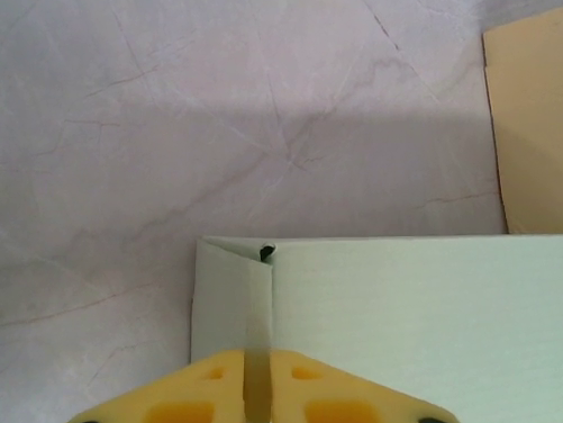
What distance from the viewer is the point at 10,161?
99 millimetres

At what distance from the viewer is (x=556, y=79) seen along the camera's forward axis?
0.188 meters

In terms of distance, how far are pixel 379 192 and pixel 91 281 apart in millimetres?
109

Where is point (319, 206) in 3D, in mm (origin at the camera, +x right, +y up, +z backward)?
(13, 2, -155)

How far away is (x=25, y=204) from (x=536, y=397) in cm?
15.4

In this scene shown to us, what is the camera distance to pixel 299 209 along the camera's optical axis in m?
0.150

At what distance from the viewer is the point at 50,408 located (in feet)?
0.345

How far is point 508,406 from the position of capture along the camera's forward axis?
0.133 metres

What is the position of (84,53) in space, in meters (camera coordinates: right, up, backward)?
(-0.050, 0.040, -0.108)

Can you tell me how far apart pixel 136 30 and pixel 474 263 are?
11.3 centimetres

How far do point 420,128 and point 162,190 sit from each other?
0.116m

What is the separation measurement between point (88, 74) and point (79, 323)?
0.207ft

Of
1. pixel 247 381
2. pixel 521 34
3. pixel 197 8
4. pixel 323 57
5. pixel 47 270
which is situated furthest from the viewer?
pixel 521 34

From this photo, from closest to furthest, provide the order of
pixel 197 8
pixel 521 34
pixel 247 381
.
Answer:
pixel 247 381 → pixel 197 8 → pixel 521 34

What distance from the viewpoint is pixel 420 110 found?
0.611ft

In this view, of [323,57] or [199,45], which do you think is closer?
[199,45]

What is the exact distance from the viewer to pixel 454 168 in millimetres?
201

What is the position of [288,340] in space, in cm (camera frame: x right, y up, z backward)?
(0.2, -3.1, -10.7)

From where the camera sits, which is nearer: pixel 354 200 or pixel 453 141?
pixel 354 200

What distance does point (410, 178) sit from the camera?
18.4 centimetres

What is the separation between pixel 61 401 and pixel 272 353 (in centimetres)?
6.0

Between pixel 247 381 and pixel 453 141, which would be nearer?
pixel 247 381

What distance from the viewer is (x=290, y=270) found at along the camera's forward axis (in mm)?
107
